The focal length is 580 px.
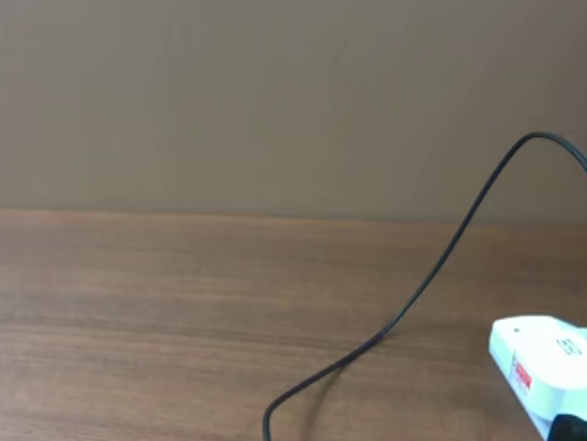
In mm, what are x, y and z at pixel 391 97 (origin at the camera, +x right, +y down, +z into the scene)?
(95, -121, 575)

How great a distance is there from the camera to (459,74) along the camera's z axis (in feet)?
1.828

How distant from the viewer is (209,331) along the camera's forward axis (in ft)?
1.447

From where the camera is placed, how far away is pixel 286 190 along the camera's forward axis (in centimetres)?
63.2

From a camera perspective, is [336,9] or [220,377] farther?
[336,9]

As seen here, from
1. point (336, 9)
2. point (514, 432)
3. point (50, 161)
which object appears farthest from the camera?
point (50, 161)

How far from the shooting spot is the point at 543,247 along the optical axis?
21.82 inches

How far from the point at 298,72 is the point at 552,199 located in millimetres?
286

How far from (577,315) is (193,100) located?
407mm

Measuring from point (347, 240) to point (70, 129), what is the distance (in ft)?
1.084

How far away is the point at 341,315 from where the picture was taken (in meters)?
0.458

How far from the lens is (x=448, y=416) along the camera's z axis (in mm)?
353

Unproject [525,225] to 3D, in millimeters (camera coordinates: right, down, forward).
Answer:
(239, 6, 611)

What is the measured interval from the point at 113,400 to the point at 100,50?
378mm

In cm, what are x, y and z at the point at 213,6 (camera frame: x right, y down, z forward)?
(-7.8, -20.7, 56.0)

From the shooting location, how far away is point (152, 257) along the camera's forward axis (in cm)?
55.4

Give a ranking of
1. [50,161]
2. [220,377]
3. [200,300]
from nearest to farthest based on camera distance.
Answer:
[220,377] → [200,300] → [50,161]

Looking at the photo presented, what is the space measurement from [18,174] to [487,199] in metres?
0.530

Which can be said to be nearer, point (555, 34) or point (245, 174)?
point (555, 34)

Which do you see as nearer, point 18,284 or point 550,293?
point 550,293

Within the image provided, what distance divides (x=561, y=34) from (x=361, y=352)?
345 mm

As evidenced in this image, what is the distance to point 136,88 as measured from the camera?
0.606m

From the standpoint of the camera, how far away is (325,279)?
0.510 m
